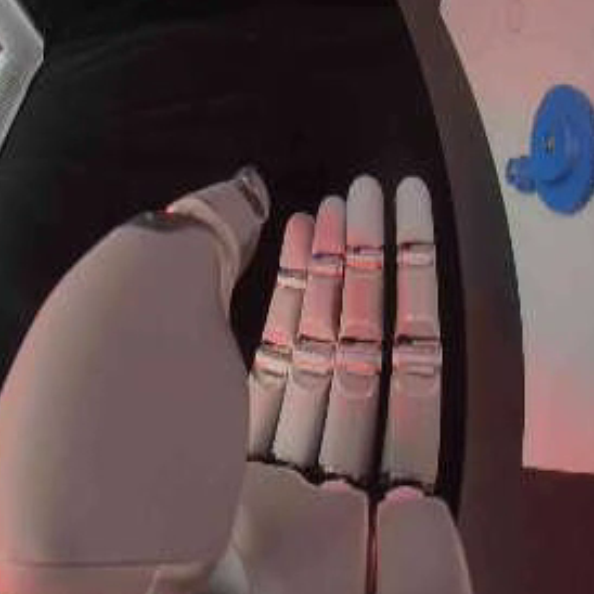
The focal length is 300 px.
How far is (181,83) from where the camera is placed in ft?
2.81

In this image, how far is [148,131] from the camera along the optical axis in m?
0.81

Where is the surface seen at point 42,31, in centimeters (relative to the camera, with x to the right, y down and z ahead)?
(-137.7, -128.7, 100.6)

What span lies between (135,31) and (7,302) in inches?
42.84

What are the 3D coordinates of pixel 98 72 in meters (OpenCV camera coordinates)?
(-0.804, -0.798, 0.936)

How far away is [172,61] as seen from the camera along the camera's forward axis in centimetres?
89.7

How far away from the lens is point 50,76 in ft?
3.24

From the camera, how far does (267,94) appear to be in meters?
0.82

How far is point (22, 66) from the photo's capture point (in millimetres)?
950

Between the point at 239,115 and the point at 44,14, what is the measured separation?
1.45 metres

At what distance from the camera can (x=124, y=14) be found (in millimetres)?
1043

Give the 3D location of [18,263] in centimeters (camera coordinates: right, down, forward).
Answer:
(-92.4, -9.2, 69.6)

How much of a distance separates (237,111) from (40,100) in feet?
3.60

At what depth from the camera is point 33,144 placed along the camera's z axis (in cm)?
85.5

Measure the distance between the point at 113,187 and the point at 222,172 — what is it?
1.154ft

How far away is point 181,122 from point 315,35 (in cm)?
52.0

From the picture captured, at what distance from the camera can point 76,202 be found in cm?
75.0

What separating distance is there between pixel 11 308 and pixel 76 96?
0.79 meters
